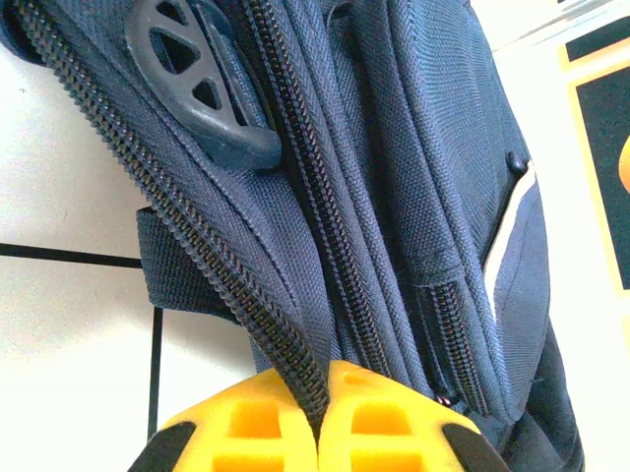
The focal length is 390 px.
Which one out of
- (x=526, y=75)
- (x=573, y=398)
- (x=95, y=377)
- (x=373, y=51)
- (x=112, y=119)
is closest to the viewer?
(x=112, y=119)

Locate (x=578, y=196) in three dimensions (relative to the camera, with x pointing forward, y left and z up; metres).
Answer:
(0.559, -0.384, 0.061)

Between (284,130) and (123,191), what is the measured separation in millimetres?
102

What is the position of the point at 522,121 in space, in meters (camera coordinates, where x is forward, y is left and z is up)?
(0.626, -0.339, 0.190)

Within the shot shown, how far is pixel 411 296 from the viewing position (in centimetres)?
10.5

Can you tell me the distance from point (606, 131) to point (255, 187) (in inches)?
25.74

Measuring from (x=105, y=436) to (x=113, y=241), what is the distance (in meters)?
0.070

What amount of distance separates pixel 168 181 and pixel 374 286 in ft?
0.167

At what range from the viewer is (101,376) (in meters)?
0.138

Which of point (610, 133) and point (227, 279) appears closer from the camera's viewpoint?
point (227, 279)

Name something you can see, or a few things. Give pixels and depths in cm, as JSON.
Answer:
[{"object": "black zip track", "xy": [212, 261], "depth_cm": 6.7}]

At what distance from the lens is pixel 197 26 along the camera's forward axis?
0.242ft

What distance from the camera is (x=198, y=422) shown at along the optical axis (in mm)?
65

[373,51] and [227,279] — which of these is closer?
[227,279]

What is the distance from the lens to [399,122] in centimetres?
9.8

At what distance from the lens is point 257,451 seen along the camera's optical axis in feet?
0.194

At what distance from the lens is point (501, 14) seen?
0.593 m

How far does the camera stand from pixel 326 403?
0.070 meters
